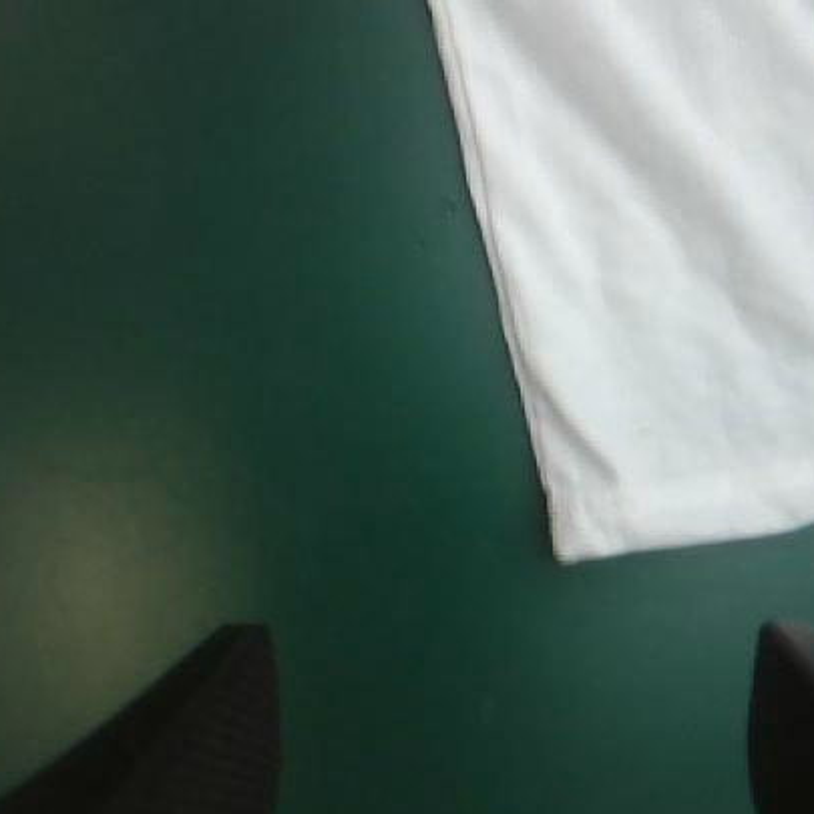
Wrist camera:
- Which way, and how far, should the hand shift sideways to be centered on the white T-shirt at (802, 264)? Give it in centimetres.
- 8.1 centimetres right, more or less.
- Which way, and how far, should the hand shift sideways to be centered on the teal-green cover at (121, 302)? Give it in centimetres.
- 11.1 centimetres left, more or less.
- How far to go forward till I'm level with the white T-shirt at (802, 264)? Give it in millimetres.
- 177 millimetres or so.
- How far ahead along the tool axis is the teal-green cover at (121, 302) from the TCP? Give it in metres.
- 0.179 metres forward.
